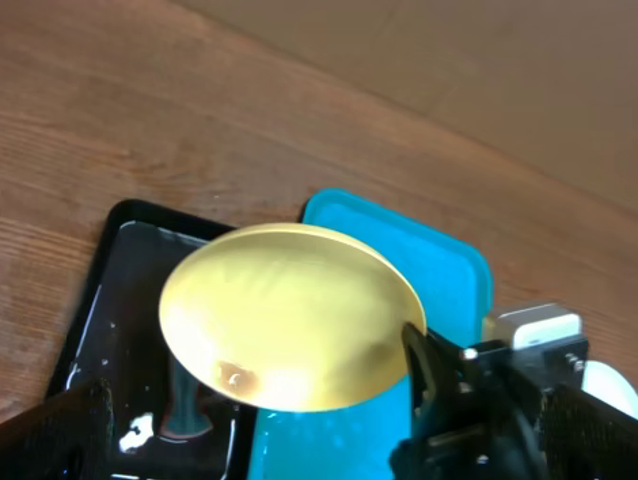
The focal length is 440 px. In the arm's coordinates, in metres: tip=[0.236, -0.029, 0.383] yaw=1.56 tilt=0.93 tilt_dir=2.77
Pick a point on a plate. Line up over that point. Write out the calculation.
Plate: at (287, 306)
Spot straight below the gripper: (152, 421)
Error right in the picture ≈ 0.059 m
Error up in the picture ≈ 0.074 m
Picture right, in the arm's axes = (cos(yaw), sin(yaw)) = (cos(1.56), sin(1.56)) = (0.011, 1.000)
Picture up, in the arm's axes = (-sin(yaw), cos(yaw)) = (-1.000, 0.011)
Move = error right · picture right + error up · picture up = 0.059 · (0.011, 1.000) + 0.074 · (-1.000, 0.011) = (-0.073, 0.060) m
New position = tip + move = (0.236, -0.029) + (-0.073, 0.060) = (0.163, 0.031) m
Length of the move = √((-0.073)² + 0.060²) = 0.094 m
Lined up before moving (within 0.02 m)? 0.094 ≥ 0.02, so no
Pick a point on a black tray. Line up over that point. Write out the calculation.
Black tray: at (116, 259)
Spot straight below the gripper: (152, 421)
Error right in the picture ≈ -0.060 m
Error up in the picture ≈ 0.158 m
Picture right, in the arm's axes = (cos(yaw), sin(yaw)) = (cos(1.56), sin(1.56)) = (0.011, 1.000)
Picture up, in the arm's axes = (-sin(yaw), cos(yaw)) = (-1.000, 0.011)
Move = error right · picture right + error up · picture up = -0.060 · (0.011, 1.000) + 0.158 · (-1.000, 0.011) = (-0.159, -0.058) m
New position = tip + move = (0.236, -0.029) + (-0.159, -0.058) = (0.077, -0.087) m
Length of the move = √((-0.159)² + (-0.058)²) = 0.169 m
Lined up before moving (within 0.02 m)? 0.169 ≥ 0.02, so no
